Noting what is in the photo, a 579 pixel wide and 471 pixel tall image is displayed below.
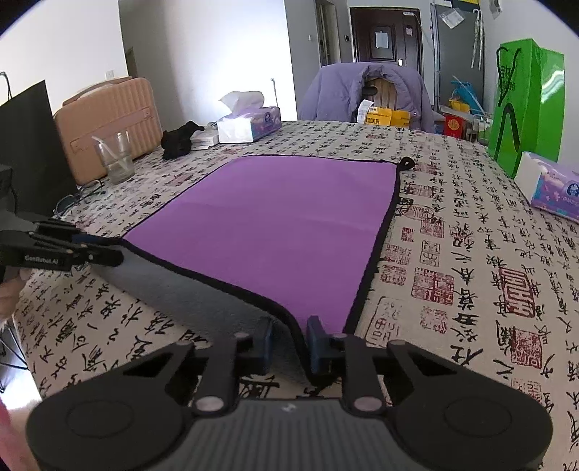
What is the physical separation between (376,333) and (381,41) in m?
5.104

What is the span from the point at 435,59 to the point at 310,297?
10.327ft

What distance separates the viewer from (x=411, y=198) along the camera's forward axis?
30.0 cm

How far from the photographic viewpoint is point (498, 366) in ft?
0.422

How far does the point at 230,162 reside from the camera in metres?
0.447

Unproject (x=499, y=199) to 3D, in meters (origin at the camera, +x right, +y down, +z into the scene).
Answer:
(0.296, -0.088, 0.289)

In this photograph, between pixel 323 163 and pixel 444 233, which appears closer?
pixel 444 233

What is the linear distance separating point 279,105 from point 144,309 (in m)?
3.088

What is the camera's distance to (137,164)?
1.962ft

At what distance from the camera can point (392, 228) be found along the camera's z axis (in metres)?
0.255

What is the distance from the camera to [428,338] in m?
0.158

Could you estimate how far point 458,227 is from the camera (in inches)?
9.74

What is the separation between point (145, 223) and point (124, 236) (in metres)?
0.035

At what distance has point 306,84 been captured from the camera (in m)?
2.699

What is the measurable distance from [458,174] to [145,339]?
0.466 m

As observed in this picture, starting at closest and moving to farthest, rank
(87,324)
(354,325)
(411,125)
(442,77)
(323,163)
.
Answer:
1. (354,325)
2. (87,324)
3. (323,163)
4. (411,125)
5. (442,77)

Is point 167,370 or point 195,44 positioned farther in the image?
point 195,44

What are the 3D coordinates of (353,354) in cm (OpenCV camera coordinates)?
(2.0, 2.9, 8.1)

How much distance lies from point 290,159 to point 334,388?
37.3cm

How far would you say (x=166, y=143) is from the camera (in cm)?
54.9

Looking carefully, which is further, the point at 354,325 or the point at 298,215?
the point at 298,215

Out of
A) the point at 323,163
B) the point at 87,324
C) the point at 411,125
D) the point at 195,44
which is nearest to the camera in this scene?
the point at 87,324

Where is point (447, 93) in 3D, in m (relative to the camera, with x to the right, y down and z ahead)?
(1.700, -1.812, 2.122)
